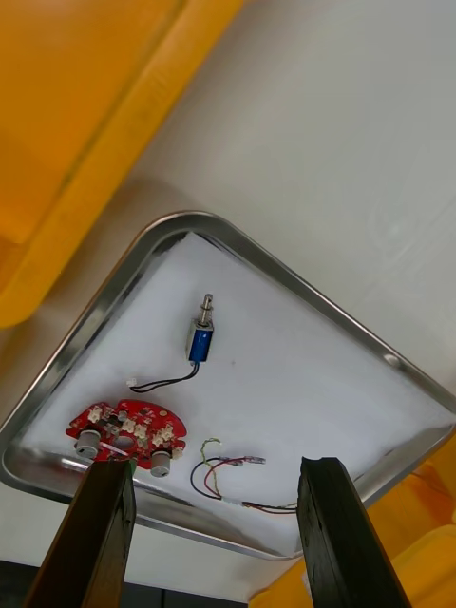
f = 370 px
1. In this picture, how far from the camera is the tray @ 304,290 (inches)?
9.8 inches
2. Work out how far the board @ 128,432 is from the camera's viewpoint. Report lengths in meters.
0.298 meters
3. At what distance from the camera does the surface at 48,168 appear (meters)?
0.211 meters
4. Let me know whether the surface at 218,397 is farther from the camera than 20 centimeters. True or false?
true
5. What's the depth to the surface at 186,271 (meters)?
0.256 meters
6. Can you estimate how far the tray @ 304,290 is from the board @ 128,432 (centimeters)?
17.9 centimeters
